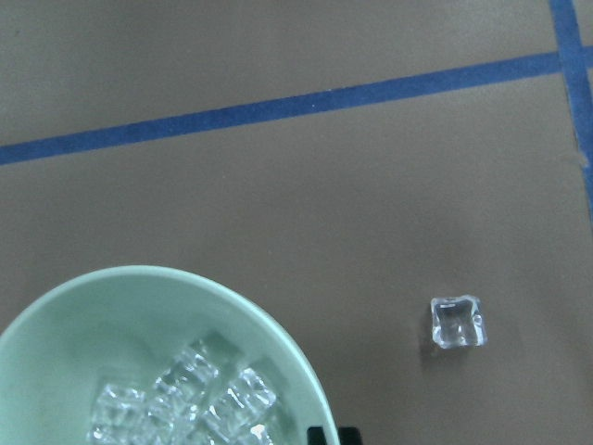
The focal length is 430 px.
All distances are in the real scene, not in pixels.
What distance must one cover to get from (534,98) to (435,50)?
0.05m

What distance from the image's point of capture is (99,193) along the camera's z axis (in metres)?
0.21

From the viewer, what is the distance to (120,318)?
18.3cm

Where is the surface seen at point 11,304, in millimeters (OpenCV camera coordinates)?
(-146, 43, 218)

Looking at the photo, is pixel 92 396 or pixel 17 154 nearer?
pixel 92 396

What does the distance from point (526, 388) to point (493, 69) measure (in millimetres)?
139

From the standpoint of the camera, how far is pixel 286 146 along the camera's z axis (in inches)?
7.99

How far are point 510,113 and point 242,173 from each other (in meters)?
0.12

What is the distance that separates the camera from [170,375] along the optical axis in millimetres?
190

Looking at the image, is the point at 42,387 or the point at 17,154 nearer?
the point at 42,387

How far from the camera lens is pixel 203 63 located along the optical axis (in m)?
0.21

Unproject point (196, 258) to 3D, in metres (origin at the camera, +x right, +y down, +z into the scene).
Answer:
(-0.048, 0.018, 0.205)

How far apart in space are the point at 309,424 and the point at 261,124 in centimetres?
13.8

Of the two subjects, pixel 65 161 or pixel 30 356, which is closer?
pixel 30 356

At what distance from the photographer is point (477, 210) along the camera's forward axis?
18.8cm

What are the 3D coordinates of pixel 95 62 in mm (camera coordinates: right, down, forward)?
(-104, -82, 221)

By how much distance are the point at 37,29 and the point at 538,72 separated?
25.2 centimetres

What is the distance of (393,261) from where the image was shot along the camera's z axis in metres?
0.19

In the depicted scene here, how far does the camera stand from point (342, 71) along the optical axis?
202mm

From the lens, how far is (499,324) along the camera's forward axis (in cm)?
18.3

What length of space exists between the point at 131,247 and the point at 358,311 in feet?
0.37
